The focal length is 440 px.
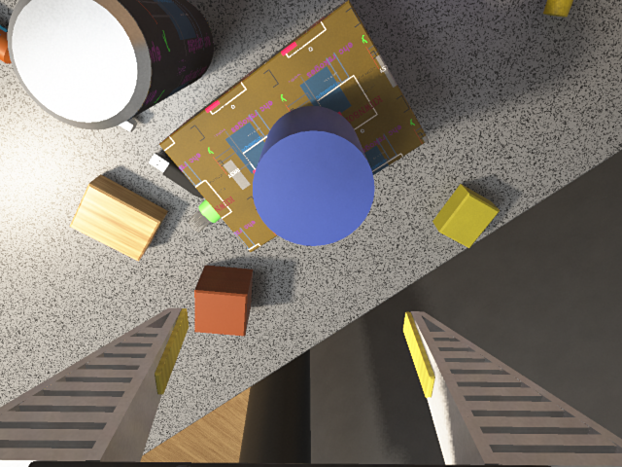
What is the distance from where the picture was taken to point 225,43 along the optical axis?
0.929ft

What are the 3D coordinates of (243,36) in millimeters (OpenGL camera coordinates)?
(-43, 126, -282)

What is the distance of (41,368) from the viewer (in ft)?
1.318

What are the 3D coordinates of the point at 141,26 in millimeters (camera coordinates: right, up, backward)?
(-63, 77, -164)

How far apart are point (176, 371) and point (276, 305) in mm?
120

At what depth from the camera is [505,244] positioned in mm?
864

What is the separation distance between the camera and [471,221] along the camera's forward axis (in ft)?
1.040

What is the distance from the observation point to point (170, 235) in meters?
0.344

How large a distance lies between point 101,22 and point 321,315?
27.8cm

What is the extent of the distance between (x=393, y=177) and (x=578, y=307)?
1.629ft

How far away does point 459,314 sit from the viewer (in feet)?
2.651

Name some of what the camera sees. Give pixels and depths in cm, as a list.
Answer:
- block (223, 301): 32.4 cm
- can (106, 55): 16.2 cm
- plug (203, 217): 32.4 cm
- cylinder (313, 178): 19.4 cm
- box (280, 88): 23.3 cm

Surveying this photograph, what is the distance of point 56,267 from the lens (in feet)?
1.165

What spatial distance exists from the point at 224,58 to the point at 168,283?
183 millimetres

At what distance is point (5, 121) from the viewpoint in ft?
0.996
